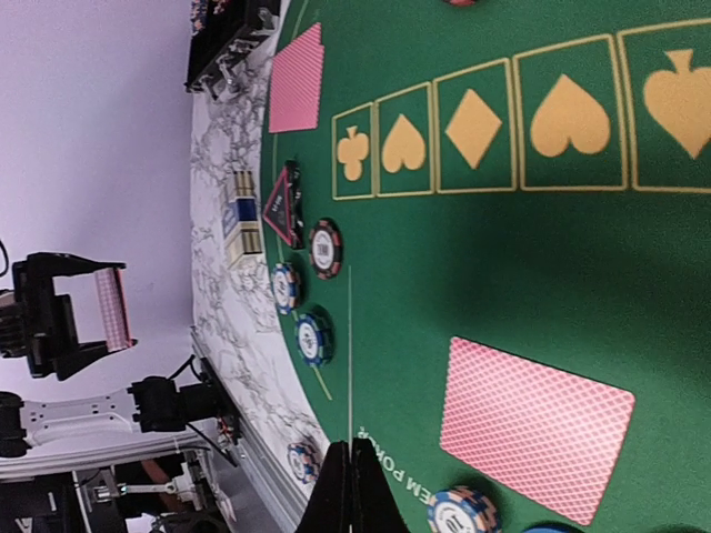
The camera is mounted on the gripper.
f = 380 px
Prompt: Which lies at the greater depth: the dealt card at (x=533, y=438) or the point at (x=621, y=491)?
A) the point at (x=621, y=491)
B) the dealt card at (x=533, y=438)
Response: B)

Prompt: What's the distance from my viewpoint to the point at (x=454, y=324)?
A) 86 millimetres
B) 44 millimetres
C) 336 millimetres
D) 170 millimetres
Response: D)

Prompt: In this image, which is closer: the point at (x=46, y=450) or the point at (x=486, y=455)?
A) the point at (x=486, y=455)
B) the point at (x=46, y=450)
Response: A)

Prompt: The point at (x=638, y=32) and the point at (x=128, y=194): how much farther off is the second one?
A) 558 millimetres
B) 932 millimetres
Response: A)

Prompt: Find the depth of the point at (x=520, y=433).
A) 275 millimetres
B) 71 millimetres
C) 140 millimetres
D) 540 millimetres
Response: C)

